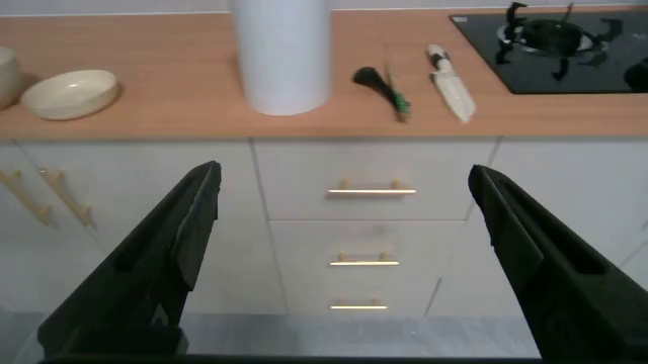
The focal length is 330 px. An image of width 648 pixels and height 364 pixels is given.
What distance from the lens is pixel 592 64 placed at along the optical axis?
0.576 m

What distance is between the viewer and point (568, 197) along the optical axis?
560 mm

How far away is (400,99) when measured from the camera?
1.549ft

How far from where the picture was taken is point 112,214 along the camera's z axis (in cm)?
61.1

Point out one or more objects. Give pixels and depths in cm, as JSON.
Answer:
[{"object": "holder", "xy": [281, 54], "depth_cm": 41.3}]

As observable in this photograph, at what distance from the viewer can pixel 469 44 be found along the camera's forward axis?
0.649m

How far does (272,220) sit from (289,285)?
240mm

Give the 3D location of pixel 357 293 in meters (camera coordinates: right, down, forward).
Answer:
(0.083, 0.271, 0.801)

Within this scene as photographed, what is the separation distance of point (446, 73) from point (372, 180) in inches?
8.45

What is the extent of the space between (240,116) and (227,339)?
726 mm

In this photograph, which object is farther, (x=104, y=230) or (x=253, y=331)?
(x=253, y=331)

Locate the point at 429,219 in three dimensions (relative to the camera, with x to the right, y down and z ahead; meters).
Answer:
(0.195, 0.070, 0.609)

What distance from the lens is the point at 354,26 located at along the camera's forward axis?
0.731m

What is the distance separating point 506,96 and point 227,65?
1.566ft

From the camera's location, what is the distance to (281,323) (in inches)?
37.53

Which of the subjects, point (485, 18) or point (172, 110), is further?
point (485, 18)

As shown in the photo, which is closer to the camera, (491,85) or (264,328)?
(491,85)

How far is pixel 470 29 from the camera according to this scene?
0.701m
